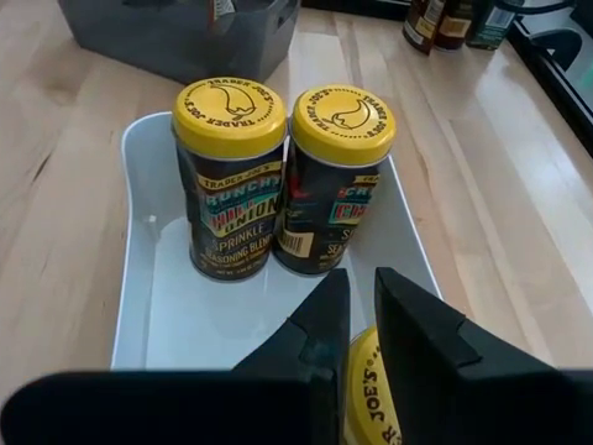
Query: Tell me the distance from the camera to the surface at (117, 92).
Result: 35 cm
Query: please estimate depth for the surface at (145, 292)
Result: 22 cm
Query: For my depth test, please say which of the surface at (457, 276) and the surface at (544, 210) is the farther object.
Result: the surface at (544, 210)
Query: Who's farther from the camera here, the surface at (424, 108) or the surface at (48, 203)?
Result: the surface at (424, 108)
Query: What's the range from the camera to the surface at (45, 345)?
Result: 22 cm
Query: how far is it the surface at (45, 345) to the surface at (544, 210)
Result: 37 cm
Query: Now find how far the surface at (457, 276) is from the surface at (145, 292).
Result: 20 cm
